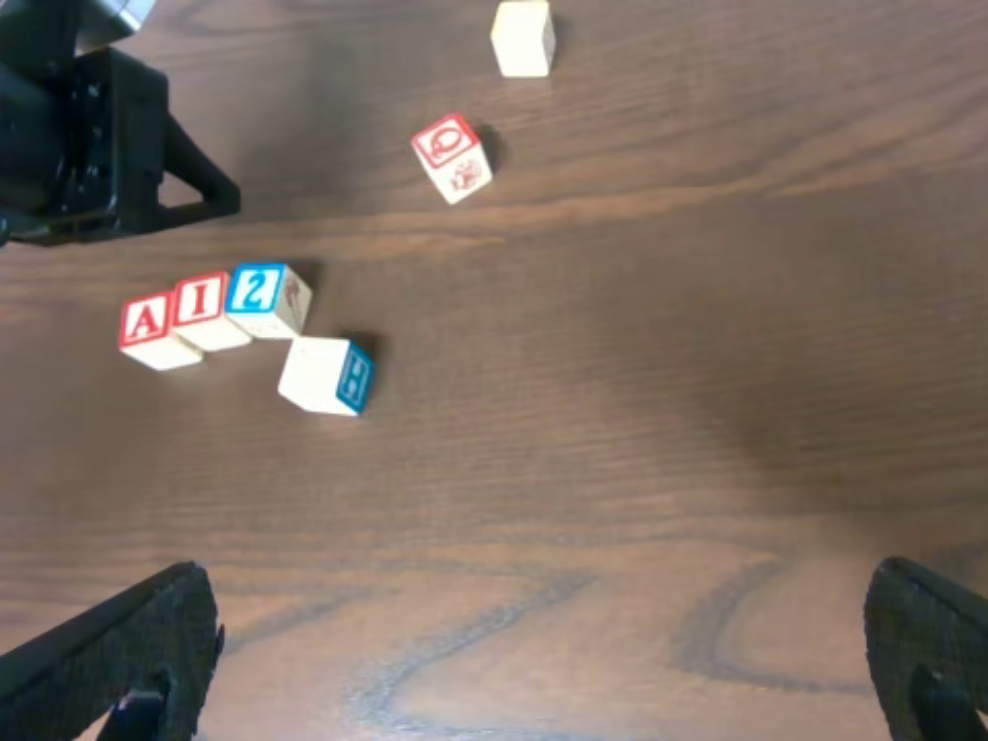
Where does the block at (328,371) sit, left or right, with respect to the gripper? I'd say left.
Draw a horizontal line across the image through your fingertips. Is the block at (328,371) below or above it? The block at (328,371) appears above the fingertips in the image.
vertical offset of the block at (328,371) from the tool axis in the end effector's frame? Move the gripper 2.5 in down.
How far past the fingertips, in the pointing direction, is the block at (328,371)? About 8.5 in, forward only.
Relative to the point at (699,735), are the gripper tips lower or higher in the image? The gripper tips are higher in the image.
